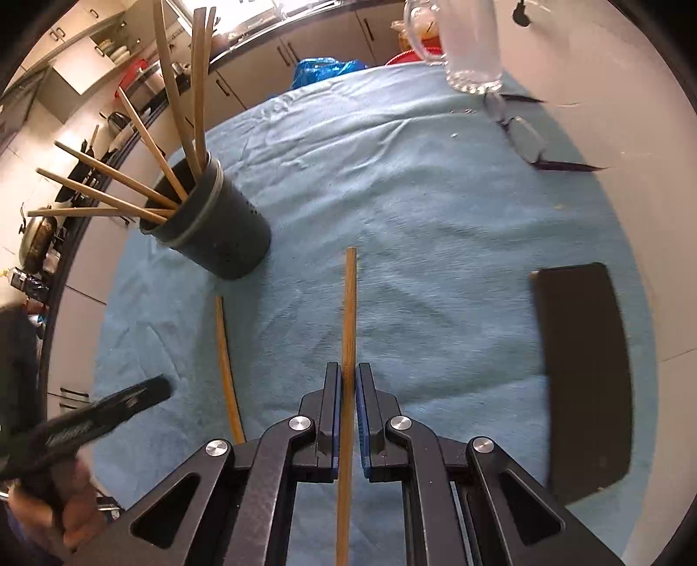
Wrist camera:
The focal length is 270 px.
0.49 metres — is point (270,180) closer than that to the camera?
yep
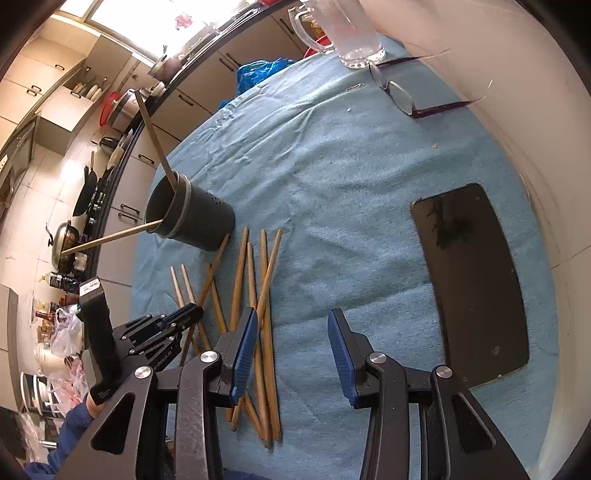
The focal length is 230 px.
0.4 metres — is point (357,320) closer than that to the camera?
yep
